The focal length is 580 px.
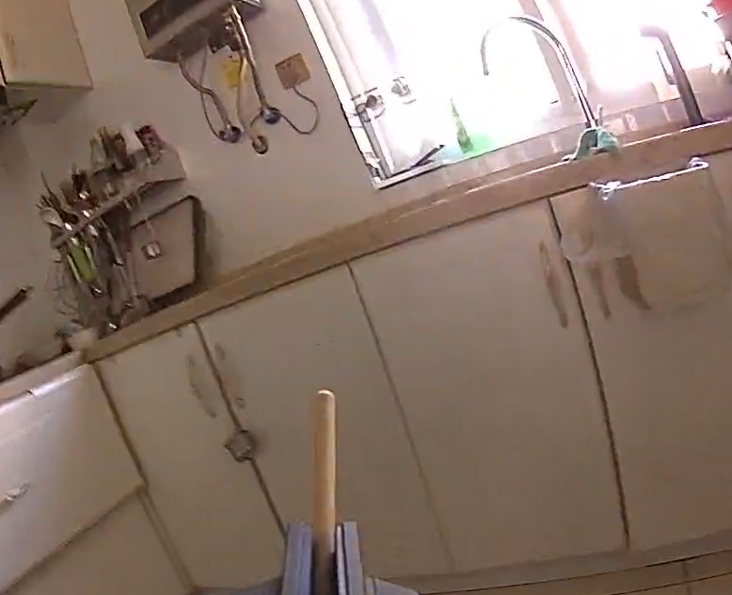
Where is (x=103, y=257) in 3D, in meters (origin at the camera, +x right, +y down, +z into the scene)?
(-0.828, -0.151, 1.722)

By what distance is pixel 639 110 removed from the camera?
4.226 feet

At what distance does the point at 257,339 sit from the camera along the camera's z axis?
1131 millimetres

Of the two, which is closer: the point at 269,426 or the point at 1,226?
the point at 269,426

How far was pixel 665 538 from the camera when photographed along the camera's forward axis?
91.8 centimetres

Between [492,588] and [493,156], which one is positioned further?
[493,156]

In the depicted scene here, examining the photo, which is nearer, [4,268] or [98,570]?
[98,570]

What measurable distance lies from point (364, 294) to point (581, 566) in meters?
0.680

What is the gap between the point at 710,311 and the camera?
823 millimetres

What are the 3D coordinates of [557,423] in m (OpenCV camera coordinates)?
(0.336, 0.208, 0.955)

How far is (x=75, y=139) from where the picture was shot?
1800 mm

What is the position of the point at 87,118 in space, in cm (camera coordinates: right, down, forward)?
(-93.2, -65.6, 177.7)

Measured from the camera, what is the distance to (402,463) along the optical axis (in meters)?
1.082

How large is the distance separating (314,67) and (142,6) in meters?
0.555

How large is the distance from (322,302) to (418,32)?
0.886m

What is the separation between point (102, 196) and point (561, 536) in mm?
1611

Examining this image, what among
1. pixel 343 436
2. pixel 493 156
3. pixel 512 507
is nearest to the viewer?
pixel 512 507

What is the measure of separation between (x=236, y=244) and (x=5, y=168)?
98.0 cm

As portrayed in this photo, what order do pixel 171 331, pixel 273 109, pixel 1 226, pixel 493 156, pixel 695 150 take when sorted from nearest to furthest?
pixel 695 150 < pixel 171 331 < pixel 493 156 < pixel 273 109 < pixel 1 226

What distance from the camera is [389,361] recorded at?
1049 mm

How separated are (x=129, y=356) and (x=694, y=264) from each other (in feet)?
3.779

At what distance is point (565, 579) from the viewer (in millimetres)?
1021

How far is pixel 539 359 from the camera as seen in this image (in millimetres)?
948
